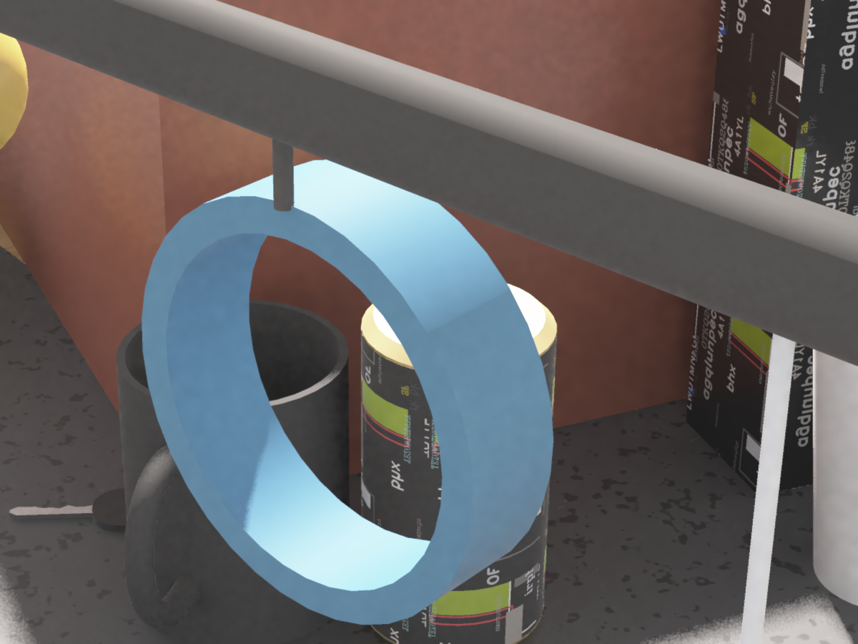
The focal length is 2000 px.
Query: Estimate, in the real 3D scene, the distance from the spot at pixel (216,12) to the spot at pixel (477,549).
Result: 11.2 cm
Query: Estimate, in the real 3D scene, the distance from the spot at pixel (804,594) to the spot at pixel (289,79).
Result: 45.0 cm
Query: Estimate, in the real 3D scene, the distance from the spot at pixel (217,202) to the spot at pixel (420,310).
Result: 5.1 cm
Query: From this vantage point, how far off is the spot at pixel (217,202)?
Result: 39.0 cm
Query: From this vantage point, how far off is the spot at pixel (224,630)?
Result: 70.5 cm
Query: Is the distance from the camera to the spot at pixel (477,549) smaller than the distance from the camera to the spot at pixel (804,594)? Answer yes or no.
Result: yes
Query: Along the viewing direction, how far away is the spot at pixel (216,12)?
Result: 36.8 cm
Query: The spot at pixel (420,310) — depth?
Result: 36.4 cm
